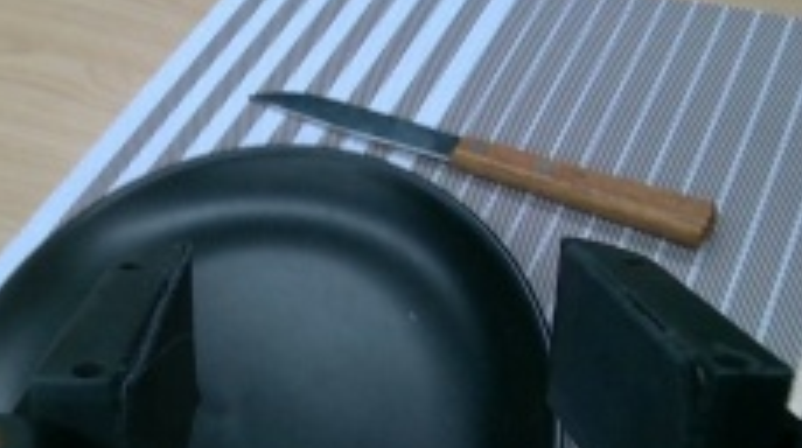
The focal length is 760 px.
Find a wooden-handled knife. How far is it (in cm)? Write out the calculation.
Location: (485, 152)
Endpoints: (309, 94), (711, 228)
Apparent span = sqrt((711 - 309)^2 + (228 - 94)^2) = 424 px
Actual span ≈ 17.7 cm
Distance = focal length * actual span / apparent span = 760 * 17.7 / 424 = 31.7 cm
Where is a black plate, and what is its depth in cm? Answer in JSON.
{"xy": [309, 386], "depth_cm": 26.7}
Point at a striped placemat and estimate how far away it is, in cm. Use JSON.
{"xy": [656, 50], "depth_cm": 32.5}
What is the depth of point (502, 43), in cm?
34.7
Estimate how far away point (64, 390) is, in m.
0.07
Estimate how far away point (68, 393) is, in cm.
6.9
